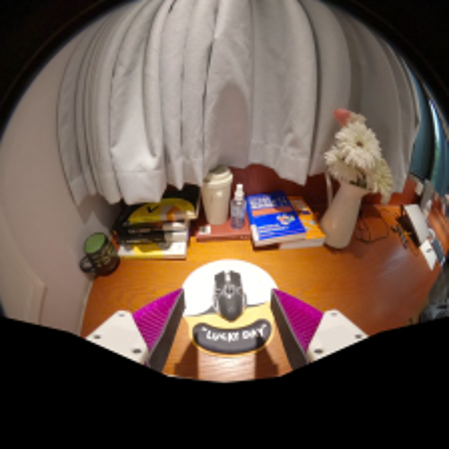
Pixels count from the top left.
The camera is 14.9 in above the table.
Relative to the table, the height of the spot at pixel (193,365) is 0.0 in.
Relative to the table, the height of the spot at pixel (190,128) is 12.5 in.
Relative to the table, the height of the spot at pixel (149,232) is 2.2 in.
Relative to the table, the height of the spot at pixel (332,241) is 1.0 in.
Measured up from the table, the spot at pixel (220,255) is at 0.0 in.
